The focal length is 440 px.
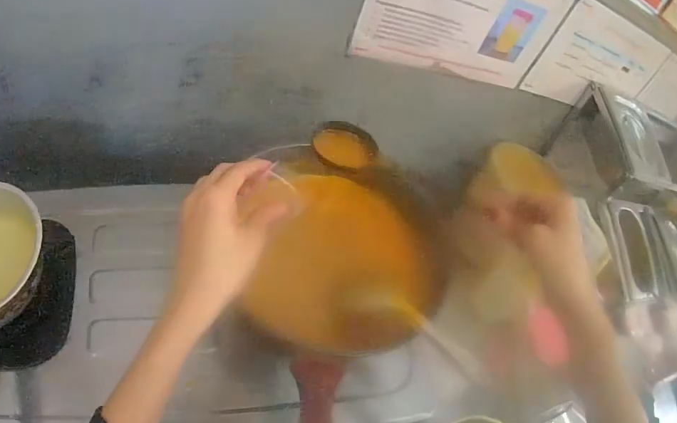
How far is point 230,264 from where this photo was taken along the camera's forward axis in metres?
0.294

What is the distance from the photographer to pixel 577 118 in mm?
758

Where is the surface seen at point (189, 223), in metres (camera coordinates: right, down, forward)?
(-0.104, 0.007, 0.296)

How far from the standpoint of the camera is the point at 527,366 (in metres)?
0.697

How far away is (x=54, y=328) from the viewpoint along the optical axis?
424 millimetres

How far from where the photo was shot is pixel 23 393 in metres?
0.376

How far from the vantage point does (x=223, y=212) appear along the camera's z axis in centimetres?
30.0

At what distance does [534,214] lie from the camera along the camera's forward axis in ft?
1.125

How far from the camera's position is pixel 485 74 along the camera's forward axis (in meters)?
0.641

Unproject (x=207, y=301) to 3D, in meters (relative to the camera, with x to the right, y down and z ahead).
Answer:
(-0.089, 0.061, 0.286)

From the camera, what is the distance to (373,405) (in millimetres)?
521

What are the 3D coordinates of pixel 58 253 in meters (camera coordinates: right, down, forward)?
(-0.358, 0.045, 0.481)
